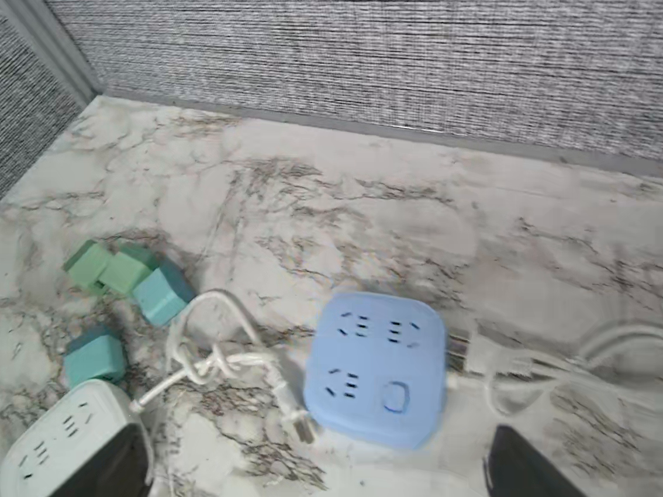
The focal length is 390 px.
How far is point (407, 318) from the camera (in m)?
0.301
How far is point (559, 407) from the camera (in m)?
0.273
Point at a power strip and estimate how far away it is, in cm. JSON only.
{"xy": [69, 433], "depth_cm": 31.1}
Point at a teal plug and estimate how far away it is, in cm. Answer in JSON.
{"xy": [163, 294], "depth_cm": 36.9}
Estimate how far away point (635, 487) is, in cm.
24.2
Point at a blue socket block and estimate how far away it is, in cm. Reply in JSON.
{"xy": [377, 350], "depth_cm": 29.2}
